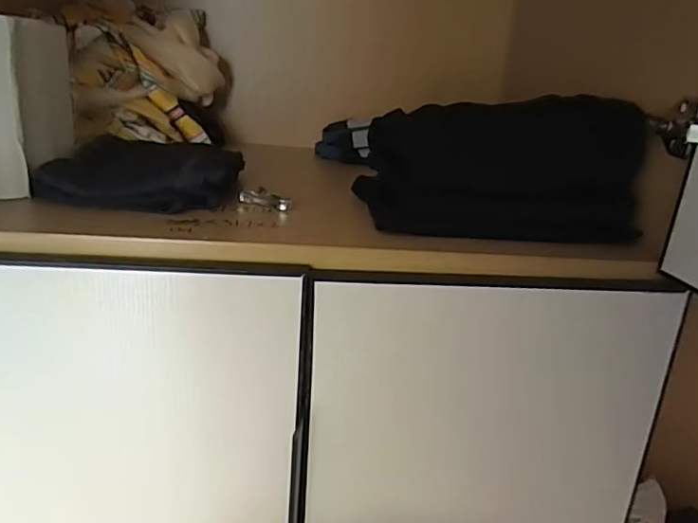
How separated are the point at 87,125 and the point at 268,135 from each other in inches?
12.89

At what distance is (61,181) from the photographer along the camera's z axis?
48.9 cm

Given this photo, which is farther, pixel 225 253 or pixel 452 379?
pixel 452 379

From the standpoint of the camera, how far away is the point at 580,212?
574 millimetres

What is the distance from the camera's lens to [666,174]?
1.645ft

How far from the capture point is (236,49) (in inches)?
35.20

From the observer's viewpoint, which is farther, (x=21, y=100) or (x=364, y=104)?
(x=364, y=104)

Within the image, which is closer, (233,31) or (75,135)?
(75,135)

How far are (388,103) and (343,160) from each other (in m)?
0.158

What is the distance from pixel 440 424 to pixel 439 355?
0.090 m

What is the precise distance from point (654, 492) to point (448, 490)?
0.668 metres

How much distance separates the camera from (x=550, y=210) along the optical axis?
1.931 ft

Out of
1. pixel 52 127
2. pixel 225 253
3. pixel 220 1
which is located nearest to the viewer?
pixel 225 253

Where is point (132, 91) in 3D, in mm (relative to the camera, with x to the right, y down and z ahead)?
(-258, -203, 692)

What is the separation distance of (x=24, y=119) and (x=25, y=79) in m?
0.035

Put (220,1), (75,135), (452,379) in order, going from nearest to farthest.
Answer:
1. (75,135)
2. (452,379)
3. (220,1)

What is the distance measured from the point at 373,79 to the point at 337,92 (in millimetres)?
62

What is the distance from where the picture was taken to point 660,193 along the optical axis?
1.673 feet

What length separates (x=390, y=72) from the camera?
35.79 inches

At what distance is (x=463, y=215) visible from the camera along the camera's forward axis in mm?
614

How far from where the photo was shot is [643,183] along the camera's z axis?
1.733ft

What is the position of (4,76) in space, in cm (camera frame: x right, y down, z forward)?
(-28.1, -15.1, 47.8)

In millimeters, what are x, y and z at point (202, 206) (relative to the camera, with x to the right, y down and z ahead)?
(-134, -51, 530)
